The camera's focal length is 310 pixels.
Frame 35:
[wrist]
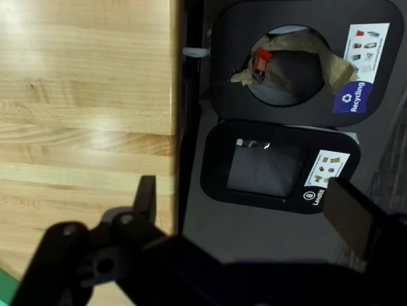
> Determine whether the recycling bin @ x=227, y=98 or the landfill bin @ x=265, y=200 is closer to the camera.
The recycling bin.
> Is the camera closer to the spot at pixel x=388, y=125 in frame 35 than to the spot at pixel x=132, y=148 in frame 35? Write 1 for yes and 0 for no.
0
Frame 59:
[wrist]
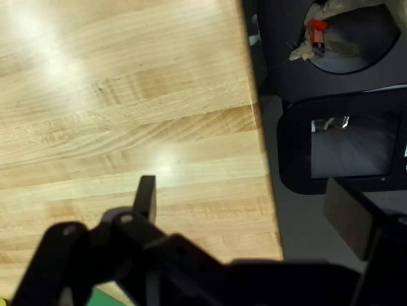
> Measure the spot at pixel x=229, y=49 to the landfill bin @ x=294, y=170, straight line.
646 mm.
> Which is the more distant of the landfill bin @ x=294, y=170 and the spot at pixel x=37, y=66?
The landfill bin @ x=294, y=170.
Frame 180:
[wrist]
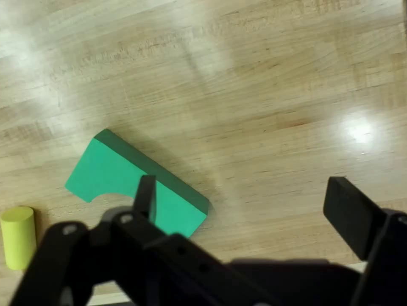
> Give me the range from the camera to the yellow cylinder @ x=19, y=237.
388 mm.
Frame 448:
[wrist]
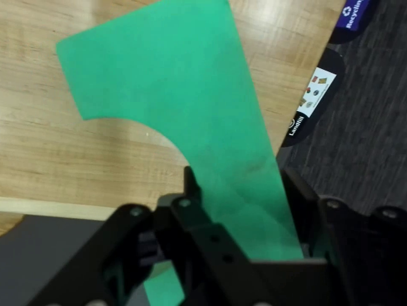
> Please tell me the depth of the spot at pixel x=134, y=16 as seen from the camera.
130 mm.
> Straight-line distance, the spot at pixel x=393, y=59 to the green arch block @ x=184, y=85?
1667 mm.
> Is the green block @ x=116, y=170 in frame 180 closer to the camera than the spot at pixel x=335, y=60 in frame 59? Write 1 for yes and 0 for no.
1
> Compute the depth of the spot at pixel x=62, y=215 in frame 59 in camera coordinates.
393 mm.
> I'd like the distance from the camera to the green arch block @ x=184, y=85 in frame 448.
135 mm.
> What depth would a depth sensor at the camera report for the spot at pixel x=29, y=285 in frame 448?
340 mm.
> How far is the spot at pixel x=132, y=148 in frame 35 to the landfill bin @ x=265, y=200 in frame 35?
693 mm.
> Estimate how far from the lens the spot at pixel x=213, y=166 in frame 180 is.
369 mm.
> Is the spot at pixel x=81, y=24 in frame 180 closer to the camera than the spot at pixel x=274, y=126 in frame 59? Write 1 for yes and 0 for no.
1
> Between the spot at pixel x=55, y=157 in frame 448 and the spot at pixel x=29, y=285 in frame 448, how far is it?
167 mm.
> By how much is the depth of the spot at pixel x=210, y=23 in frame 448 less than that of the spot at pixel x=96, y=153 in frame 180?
206 mm.
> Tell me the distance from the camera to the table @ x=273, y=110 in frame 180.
340 mm.
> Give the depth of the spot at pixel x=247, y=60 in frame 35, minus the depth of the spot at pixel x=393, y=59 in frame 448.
-742 mm.
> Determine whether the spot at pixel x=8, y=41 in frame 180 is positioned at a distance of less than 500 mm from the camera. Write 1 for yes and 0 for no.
1
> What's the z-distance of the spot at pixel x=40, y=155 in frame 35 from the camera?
342 mm.
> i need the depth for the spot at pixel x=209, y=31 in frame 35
734 mm.
